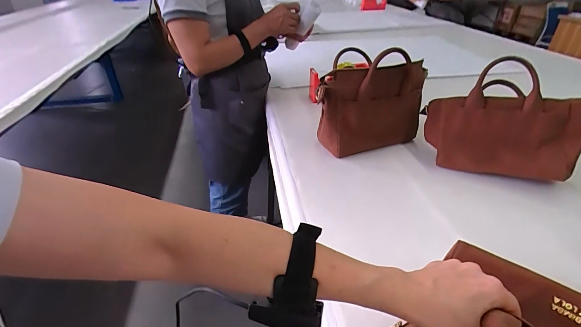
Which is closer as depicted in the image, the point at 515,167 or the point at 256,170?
the point at 515,167

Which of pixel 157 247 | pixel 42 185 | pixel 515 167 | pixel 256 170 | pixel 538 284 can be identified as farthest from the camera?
pixel 256 170

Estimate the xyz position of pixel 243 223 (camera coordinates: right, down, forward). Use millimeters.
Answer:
(-41, 53, 269)

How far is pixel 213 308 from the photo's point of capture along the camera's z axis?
4.188ft

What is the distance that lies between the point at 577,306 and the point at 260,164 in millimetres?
1155

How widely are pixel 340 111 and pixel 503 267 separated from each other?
479mm

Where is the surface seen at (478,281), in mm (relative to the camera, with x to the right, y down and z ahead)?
(168, 105, 275)

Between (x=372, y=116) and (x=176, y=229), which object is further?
(x=372, y=116)

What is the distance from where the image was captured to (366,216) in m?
0.798

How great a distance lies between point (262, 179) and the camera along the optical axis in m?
1.463

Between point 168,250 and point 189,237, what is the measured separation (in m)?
0.018

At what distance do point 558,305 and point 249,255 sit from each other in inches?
13.36

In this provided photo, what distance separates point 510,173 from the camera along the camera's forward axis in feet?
2.241

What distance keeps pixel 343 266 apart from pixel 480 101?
62.8cm

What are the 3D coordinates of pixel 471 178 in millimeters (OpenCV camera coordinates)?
(415, 33, 707)

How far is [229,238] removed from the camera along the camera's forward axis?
251 millimetres

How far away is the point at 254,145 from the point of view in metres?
1.140

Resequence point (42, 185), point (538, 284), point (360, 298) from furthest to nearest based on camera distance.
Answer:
point (538, 284), point (360, 298), point (42, 185)

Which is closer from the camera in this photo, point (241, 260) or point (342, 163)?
point (241, 260)

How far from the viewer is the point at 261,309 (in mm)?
293

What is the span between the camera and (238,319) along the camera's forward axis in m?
1.271

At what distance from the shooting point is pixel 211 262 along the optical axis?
25.0 cm
